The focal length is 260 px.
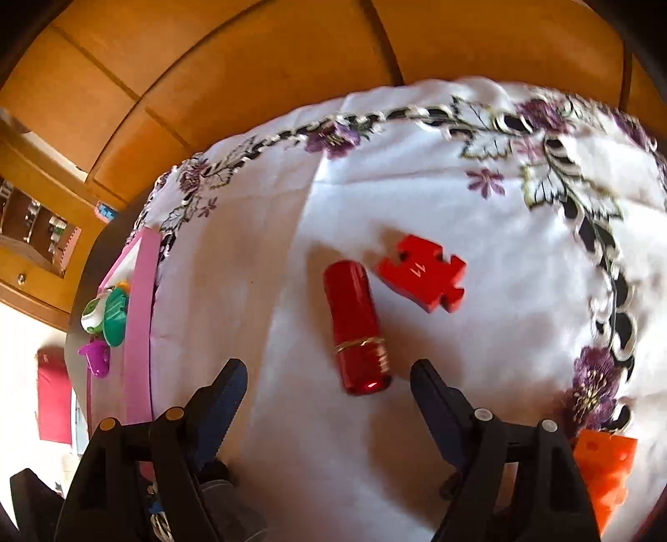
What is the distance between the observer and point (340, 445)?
0.120m

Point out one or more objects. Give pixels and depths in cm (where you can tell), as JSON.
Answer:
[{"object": "red lipstick tube", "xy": [356, 325], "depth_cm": 12.2}, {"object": "pink-rimmed tray", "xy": [139, 309], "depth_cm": 21.3}, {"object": "orange block", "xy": [604, 480]}, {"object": "green toy", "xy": [110, 317], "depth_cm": 21.2}]

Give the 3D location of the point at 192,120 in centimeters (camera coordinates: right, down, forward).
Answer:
(-23.4, -29.5, 32.3)

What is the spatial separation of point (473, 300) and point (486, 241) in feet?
0.123

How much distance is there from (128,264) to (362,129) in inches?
13.99

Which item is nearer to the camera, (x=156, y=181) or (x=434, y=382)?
(x=434, y=382)

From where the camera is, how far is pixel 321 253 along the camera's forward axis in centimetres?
16.7

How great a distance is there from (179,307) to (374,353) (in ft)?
0.603

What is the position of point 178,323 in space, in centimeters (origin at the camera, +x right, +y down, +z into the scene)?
(-13.5, 2.9, 20.2)

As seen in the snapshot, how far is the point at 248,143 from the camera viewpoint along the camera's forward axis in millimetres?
275

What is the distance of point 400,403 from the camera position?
11.7 centimetres

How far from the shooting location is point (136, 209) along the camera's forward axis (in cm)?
44.9

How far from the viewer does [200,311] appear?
195 millimetres

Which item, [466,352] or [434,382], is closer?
[434,382]

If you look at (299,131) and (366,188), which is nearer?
(366,188)

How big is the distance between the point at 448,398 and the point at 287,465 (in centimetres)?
10.3

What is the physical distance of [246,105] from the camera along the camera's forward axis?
0.990ft

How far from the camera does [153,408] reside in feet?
0.595
